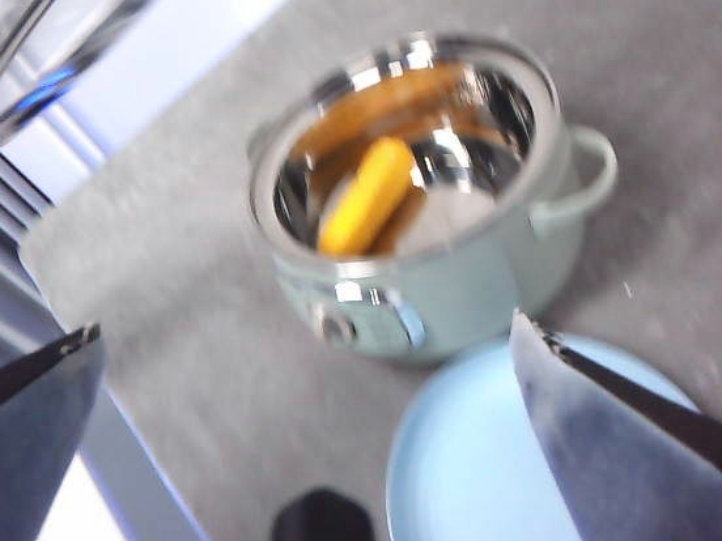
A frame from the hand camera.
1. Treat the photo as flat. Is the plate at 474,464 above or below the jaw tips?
In the photo, the plate at 474,464 is below the jaw tips.
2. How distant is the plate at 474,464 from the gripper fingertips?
The plate at 474,464 is 31.4 centimeters away.
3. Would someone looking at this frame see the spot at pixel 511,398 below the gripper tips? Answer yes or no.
Yes.
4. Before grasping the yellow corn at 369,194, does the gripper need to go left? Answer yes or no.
No
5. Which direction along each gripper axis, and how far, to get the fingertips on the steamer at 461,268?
The fingertips will meet the steamer at 461,268 after a gripper-frame move of 9.3 centimeters right, 8.7 centimeters down and 21.9 centimeters forward.
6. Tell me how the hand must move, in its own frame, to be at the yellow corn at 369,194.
It's 4.7 centimeters right, 7.9 centimeters down and 34.6 centimeters forward.
